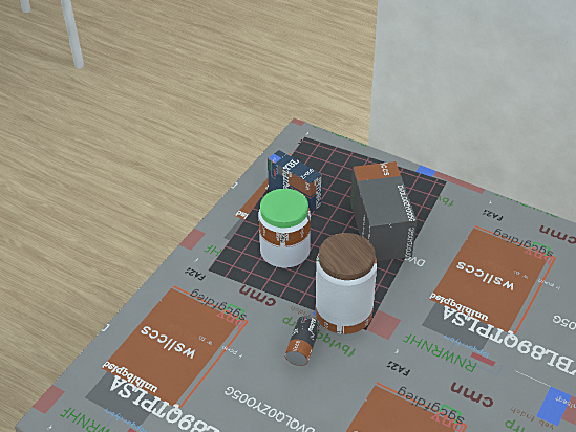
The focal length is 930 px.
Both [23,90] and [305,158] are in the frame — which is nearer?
[305,158]

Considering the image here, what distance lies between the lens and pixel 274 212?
1.321 metres

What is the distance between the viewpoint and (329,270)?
47.59 inches

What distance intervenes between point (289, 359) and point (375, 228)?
22.9 centimetres

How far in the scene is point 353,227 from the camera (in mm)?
1439

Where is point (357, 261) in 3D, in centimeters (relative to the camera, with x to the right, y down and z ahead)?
(9.0, 6.0, 121.6)

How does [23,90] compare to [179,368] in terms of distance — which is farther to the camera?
[23,90]

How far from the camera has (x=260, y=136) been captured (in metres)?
2.645

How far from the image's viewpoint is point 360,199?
1383 millimetres

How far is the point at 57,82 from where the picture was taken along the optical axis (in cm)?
283.0

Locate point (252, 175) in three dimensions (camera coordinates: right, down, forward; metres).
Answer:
(-0.058, -0.066, 1.523)

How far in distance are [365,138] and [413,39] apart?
83.1 centimetres

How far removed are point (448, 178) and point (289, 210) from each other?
324 mm

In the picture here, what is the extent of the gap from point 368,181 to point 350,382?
0.314 metres

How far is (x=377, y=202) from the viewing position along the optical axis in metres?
1.363

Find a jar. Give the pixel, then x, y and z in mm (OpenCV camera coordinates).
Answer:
(345, 283), at (75, 88, 1214)

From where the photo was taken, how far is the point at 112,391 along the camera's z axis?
123.6 centimetres

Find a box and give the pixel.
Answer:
(383, 210)

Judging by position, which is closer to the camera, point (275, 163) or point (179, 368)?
point (179, 368)
